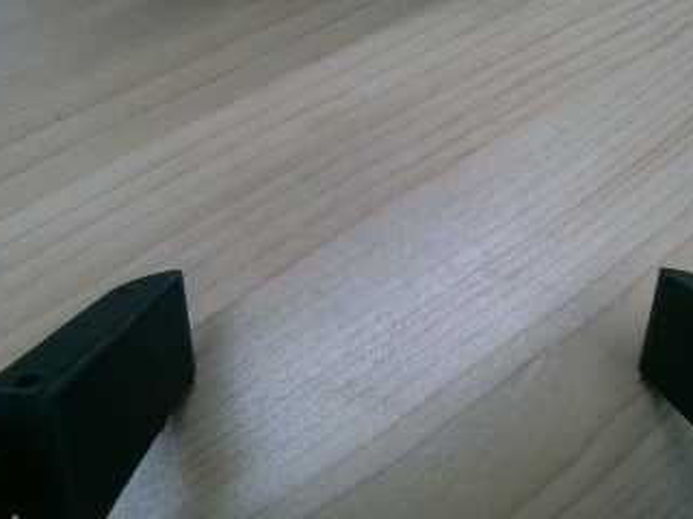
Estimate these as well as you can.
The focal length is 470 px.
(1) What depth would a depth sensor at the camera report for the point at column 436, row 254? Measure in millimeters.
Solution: The camera is 100 millimetres from the point at column 436, row 254.
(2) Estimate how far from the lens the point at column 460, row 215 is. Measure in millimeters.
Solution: The point at column 460, row 215 sits about 104 millimetres away.
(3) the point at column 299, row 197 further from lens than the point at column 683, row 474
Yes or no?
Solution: yes
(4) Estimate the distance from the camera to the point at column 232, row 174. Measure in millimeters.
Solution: About 111 millimetres.
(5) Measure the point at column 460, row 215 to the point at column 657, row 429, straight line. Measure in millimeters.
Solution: My estimate is 55 millimetres.
